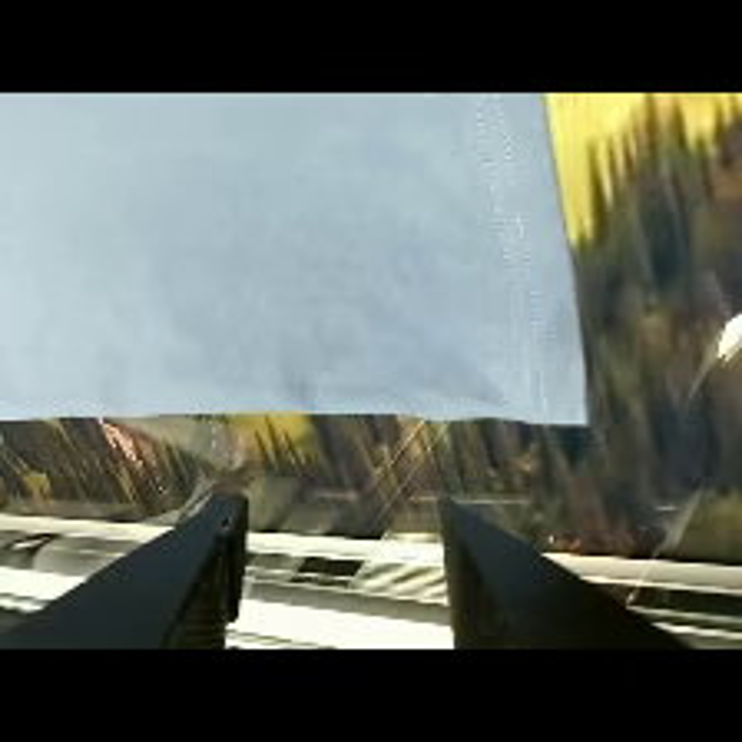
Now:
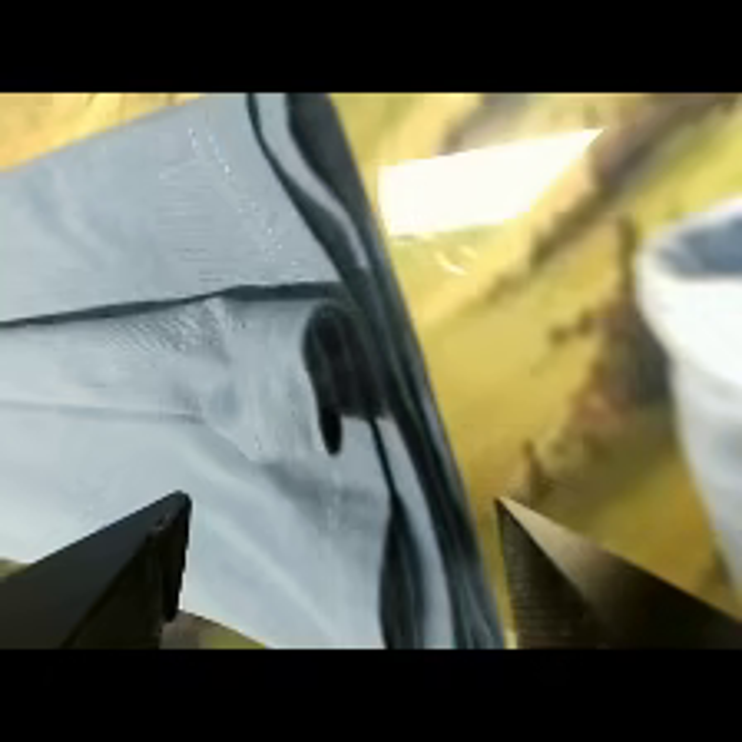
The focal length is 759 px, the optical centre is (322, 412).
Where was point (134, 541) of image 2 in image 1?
on the gripper
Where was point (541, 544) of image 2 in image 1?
on the gripper
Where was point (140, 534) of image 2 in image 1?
on the gripper
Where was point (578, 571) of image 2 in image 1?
on the gripper
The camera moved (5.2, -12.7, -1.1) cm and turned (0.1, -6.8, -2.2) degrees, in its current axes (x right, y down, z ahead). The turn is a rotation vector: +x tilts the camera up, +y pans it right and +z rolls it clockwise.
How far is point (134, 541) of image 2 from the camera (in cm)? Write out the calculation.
Same point in image 1: it moves with the camera, so can't triangulate
Estimated depth ≈ 16.1 cm
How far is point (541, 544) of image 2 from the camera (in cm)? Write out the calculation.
Same point in image 1: it moves with the camera, so can't triangulate
Estimated depth ≈ 16.7 cm
